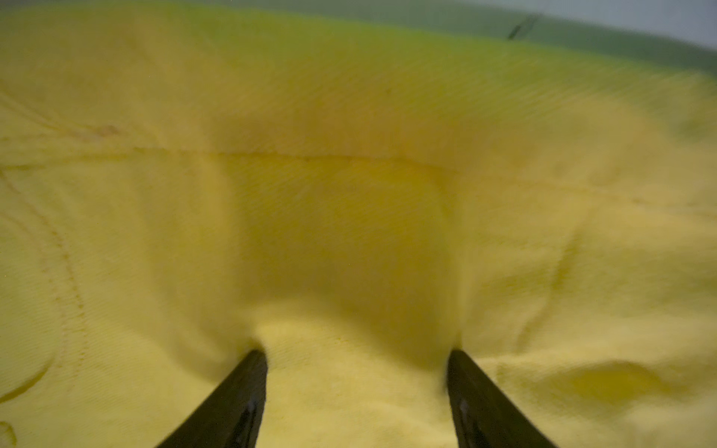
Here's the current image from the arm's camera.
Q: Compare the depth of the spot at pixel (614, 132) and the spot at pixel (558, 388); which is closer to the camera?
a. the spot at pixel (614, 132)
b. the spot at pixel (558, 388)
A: a
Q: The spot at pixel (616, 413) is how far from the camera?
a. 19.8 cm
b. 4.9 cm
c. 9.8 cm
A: c
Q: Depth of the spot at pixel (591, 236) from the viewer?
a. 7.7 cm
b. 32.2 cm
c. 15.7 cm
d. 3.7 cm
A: a
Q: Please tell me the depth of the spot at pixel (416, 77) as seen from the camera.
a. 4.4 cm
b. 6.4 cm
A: b
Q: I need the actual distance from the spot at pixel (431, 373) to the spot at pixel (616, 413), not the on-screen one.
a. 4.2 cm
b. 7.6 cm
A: b
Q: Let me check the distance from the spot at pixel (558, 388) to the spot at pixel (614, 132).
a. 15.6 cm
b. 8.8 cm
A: b
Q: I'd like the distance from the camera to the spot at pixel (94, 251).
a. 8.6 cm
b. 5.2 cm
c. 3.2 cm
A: a
